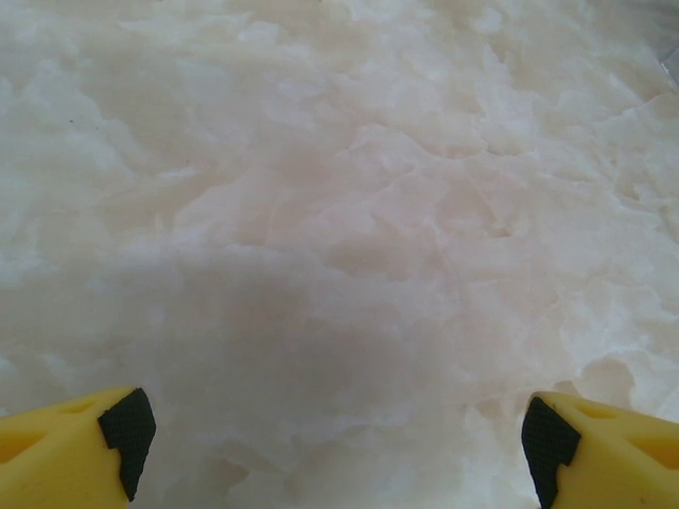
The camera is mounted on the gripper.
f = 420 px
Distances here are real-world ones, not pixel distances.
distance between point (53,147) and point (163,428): 110 mm.
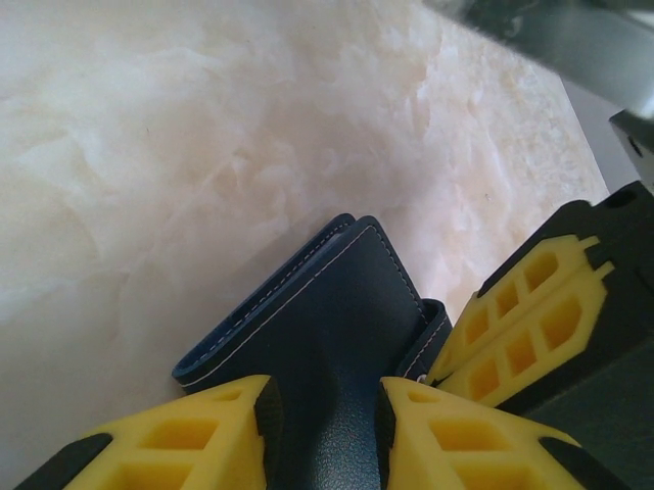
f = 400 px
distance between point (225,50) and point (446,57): 159 mm.
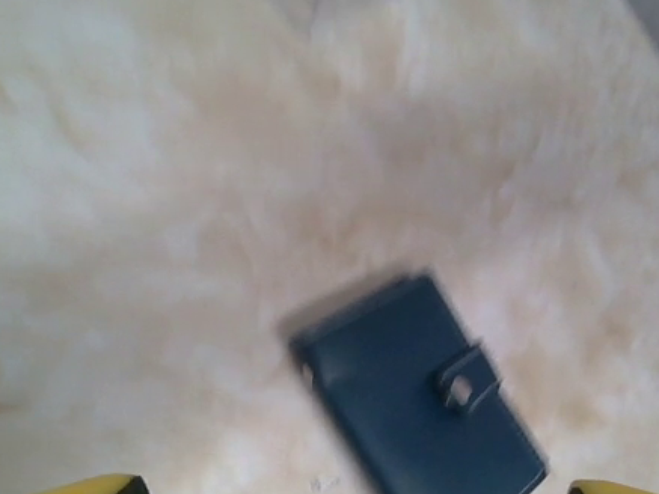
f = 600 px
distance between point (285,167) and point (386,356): 96 mm.
